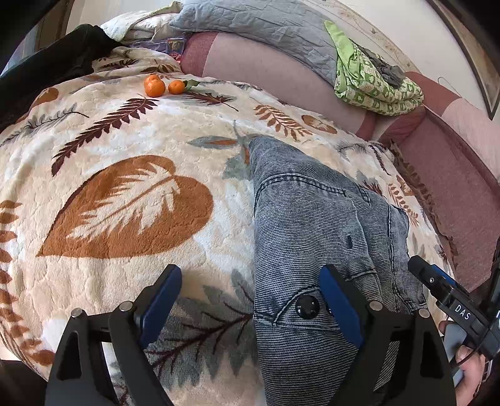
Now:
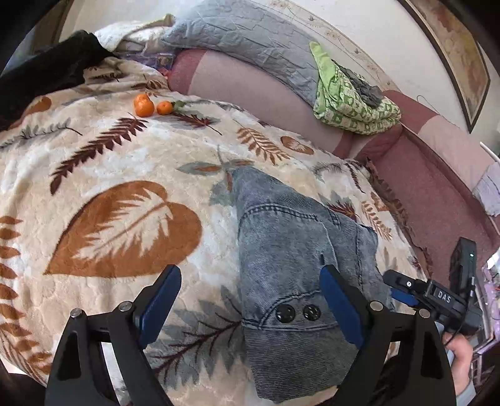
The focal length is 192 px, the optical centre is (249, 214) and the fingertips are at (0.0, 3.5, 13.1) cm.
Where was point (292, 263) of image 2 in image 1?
[316, 246]
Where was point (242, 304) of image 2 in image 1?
[255, 293]
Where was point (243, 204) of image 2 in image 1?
[260, 175]
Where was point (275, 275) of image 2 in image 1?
[296, 259]
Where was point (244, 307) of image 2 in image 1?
[256, 297]
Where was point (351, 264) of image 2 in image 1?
[383, 248]
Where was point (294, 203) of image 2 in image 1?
[319, 174]
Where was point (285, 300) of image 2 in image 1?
[307, 291]
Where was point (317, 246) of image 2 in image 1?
[344, 227]
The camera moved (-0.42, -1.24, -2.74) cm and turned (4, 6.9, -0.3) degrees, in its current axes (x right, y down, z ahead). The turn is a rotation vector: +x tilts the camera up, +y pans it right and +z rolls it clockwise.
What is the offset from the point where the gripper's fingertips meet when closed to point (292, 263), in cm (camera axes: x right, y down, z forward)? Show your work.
Match in image 1: (316, 246)
Lens distortion: small
Corrected for the turn = (316, 246) rotated by (-4, -6.9, 0.3) degrees = (292, 259)
Disparity in y = 259 − 263 = -4 px, too small to triangulate
Depth ≈ 15.1 cm
Right of the camera ≈ 3.6 cm
Down from the camera ≈ 4.0 cm
Offset = (right, down, depth) − fingertips = (3.6, 4.0, 15.1) − (0.0, 3.5, 13.1) = (3.6, 0.5, 2.0) cm
Between the fingers? no
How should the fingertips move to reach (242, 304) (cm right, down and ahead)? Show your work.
Match in image 1: (255, 293)
Lens distortion: too large to triangulate
Depth ≈ 14.2 cm
Right of the camera ≈ -0.5 cm
Down from the camera ≈ 7.1 cm
Offset = (right, down, depth) − fingertips = (-0.5, 7.1, 14.2) − (0.0, 3.5, 13.1) = (-0.5, 3.6, 1.1) cm
Between the fingers? no
